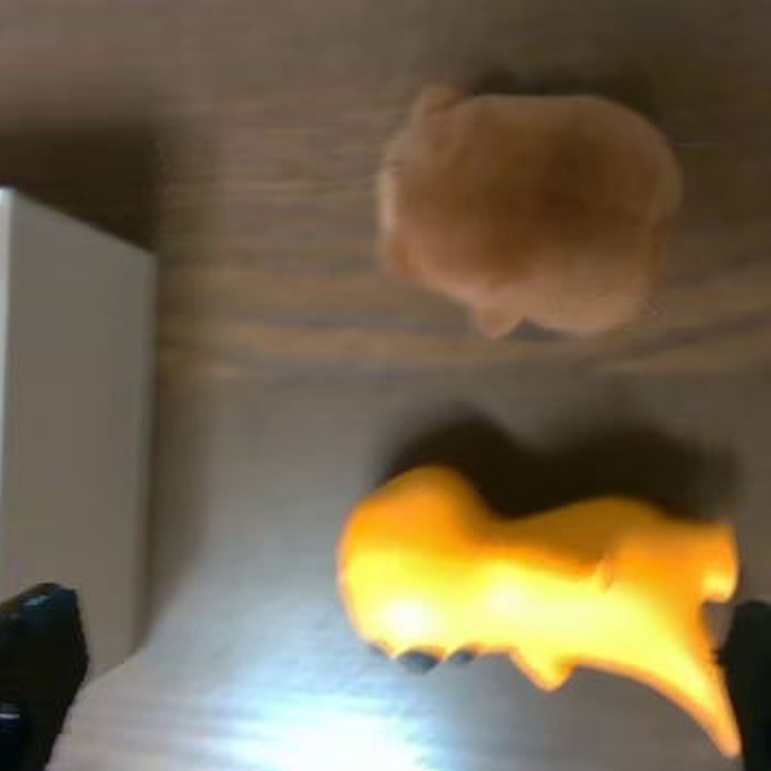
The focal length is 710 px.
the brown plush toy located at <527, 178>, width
Approx. 98 mm

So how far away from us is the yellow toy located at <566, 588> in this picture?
Approx. 234 mm

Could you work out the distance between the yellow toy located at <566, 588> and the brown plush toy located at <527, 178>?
Approx. 135 mm

